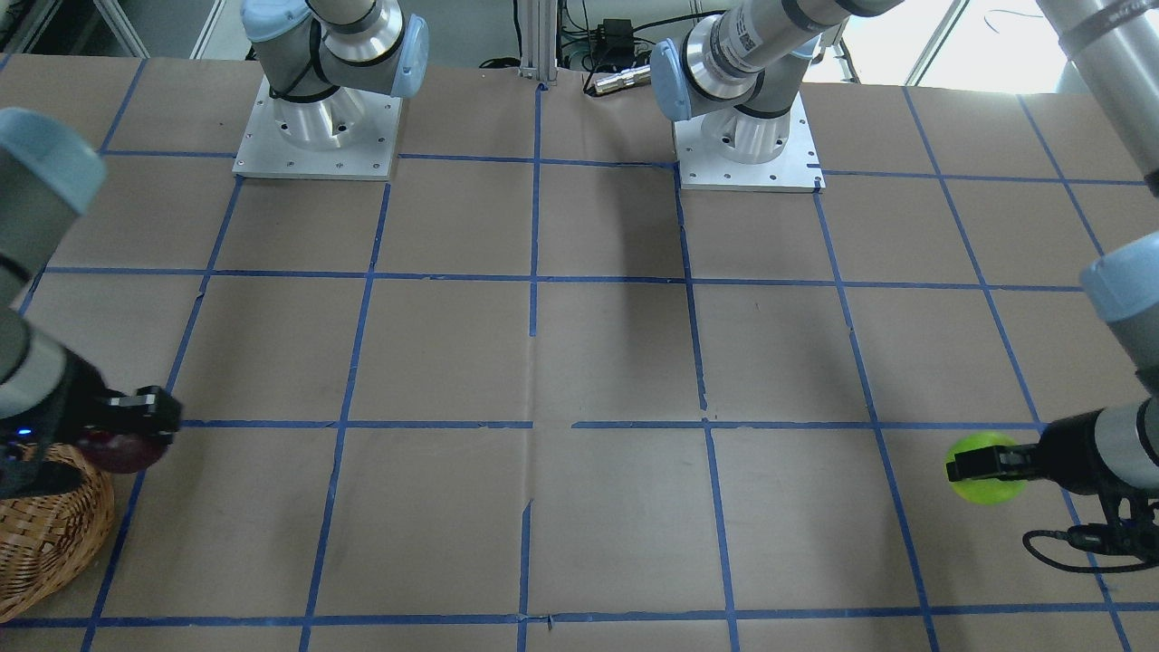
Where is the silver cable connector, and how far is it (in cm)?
(628, 78), 117.6 cm
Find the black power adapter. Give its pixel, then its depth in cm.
(617, 33), 224.9 cm
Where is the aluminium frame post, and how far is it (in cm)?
(537, 18), 109.2 cm
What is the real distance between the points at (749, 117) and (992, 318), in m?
0.494
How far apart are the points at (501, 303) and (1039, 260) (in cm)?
88.0
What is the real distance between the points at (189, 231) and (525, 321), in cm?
55.2
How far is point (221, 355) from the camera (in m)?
0.879
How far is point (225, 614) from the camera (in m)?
0.718
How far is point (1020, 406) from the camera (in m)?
0.900
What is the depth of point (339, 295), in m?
0.939
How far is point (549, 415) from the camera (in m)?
0.859
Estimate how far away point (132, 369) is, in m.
0.862
